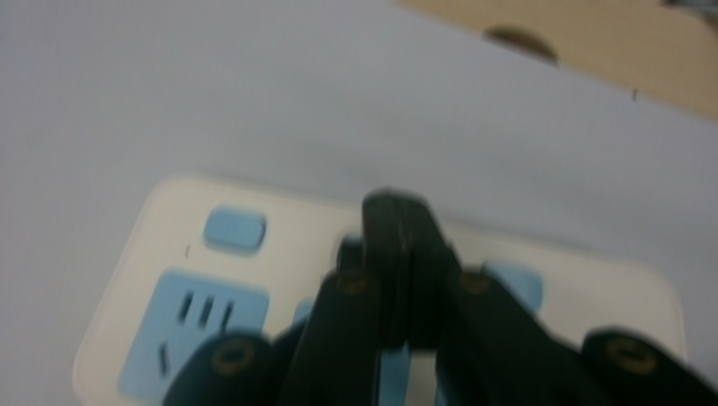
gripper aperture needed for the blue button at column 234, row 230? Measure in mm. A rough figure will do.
About 12 millimeters across.

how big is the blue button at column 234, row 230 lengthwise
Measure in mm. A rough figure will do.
19 millimeters end to end.

